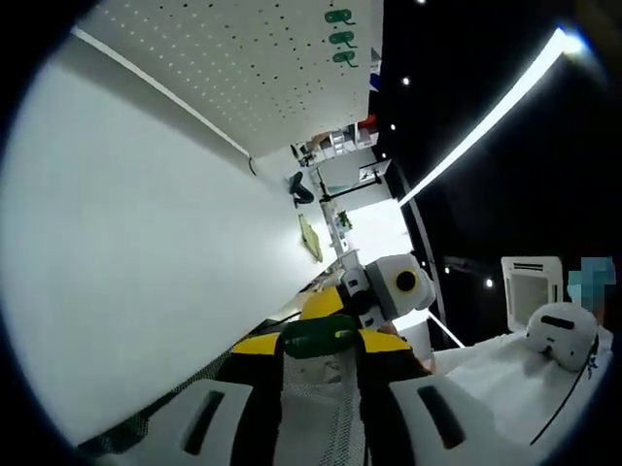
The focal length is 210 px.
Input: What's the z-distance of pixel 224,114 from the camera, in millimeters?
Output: It's about 344 millimeters away.
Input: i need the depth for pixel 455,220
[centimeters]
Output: Approximately 326.6 centimeters.
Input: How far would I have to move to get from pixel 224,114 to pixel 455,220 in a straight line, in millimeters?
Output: Close to 4086 millimeters.
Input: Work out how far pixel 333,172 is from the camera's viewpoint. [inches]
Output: Approximately 210.3 inches.
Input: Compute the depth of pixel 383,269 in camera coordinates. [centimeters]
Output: 22.9 centimeters, roughly.
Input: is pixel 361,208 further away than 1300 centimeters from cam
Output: No
